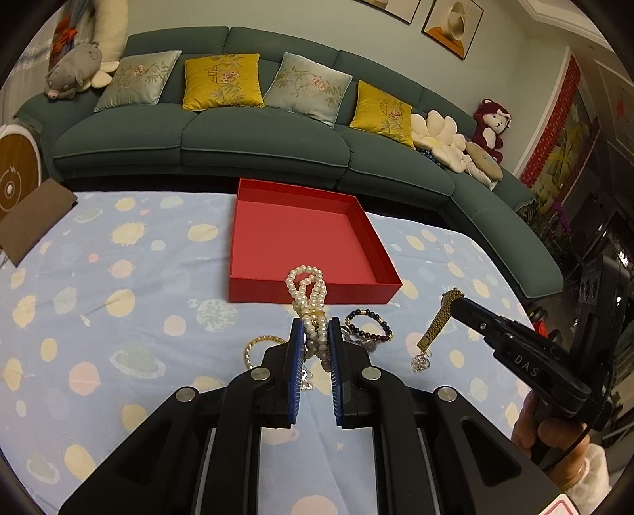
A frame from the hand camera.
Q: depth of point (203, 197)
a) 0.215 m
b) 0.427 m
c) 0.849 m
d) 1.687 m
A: b)
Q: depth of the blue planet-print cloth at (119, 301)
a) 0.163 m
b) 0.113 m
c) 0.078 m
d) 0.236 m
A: d)
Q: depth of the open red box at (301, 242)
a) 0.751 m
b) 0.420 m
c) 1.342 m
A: b)
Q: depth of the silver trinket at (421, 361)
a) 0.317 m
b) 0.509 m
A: a)
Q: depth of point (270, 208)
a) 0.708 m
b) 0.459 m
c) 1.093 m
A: b)
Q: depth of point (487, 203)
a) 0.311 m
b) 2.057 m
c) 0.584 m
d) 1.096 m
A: d)
